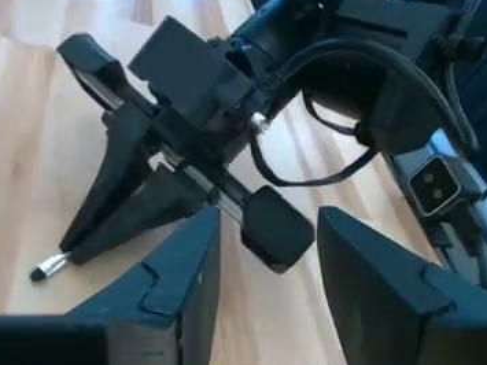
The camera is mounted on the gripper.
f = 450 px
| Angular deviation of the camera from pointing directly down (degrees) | 48° |
